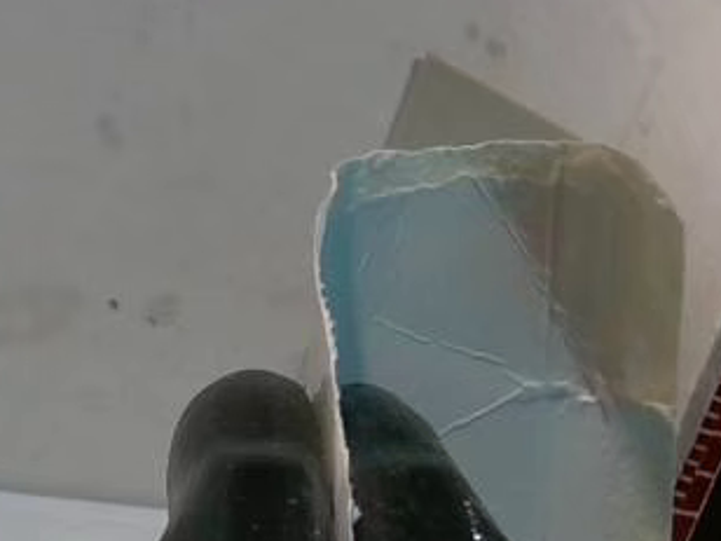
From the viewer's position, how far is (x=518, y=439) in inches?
5.21

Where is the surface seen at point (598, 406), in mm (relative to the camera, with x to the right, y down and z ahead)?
(32, 19, 133)

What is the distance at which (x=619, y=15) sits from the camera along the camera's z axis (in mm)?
940

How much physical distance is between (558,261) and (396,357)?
0.082 feet

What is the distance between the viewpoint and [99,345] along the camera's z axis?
692mm

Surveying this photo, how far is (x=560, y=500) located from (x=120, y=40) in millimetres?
587

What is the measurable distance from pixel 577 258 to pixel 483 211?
14 mm

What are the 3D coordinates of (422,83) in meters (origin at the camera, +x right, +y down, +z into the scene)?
(0.051, -0.158, 0.829)

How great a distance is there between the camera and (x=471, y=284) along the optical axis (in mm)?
127

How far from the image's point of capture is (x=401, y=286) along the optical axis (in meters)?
0.12

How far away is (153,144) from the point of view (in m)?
0.69

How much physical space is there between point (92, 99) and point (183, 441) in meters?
0.60

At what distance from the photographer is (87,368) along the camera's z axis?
27.13 inches

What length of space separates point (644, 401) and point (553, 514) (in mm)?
20

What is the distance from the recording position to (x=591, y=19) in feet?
3.02

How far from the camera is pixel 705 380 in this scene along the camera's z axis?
114.0 centimetres

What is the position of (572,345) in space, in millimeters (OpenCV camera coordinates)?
(28, 10, 132)

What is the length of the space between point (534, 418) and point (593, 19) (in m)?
0.85

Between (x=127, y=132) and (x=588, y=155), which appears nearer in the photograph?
(x=588, y=155)
